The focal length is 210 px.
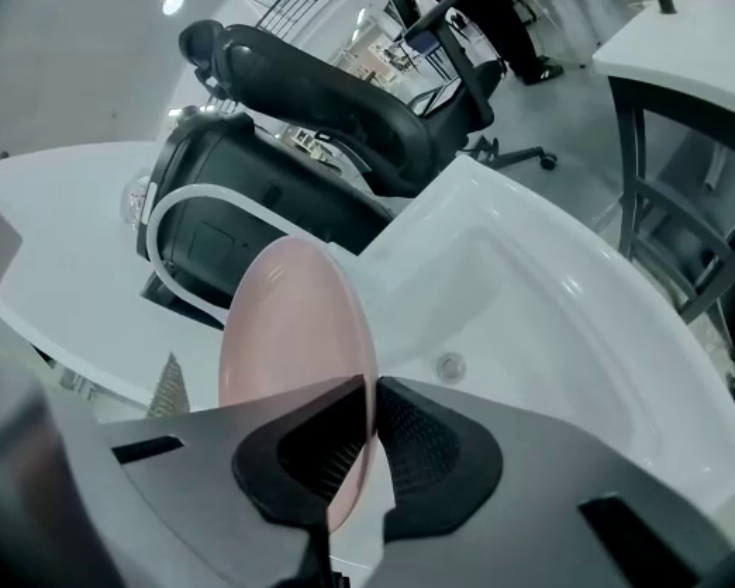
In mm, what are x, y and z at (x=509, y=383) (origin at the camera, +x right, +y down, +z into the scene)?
(218, 144, 287)

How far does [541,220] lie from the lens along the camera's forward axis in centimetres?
17.7

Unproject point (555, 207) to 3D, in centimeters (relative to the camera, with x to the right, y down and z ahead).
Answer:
(19.3, -8.4, 16.2)

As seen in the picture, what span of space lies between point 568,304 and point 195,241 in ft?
2.781

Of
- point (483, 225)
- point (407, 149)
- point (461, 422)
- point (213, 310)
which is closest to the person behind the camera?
point (461, 422)

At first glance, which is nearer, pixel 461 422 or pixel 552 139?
pixel 461 422

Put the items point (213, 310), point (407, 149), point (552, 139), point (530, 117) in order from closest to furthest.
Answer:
point (213, 310)
point (407, 149)
point (552, 139)
point (530, 117)

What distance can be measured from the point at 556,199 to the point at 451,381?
0.717 m

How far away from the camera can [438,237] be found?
0.307 m

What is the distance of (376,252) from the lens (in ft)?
1.298

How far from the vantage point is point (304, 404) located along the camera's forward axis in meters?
0.079

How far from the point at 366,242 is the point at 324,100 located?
0.446 meters

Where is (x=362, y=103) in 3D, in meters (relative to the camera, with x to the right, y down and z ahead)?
(-0.015, -0.463, 0.402)

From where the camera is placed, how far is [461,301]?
360 millimetres

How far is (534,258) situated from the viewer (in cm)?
18.3

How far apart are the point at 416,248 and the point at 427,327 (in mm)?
157

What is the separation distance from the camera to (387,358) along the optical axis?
0.460 meters

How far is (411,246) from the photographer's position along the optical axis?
0.344 meters

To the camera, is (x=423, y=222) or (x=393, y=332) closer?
(x=423, y=222)

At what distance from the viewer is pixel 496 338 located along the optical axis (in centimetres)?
32.6

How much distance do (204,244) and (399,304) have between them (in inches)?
24.76

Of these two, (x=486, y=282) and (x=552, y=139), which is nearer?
(x=486, y=282)

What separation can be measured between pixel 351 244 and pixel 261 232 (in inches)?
11.36
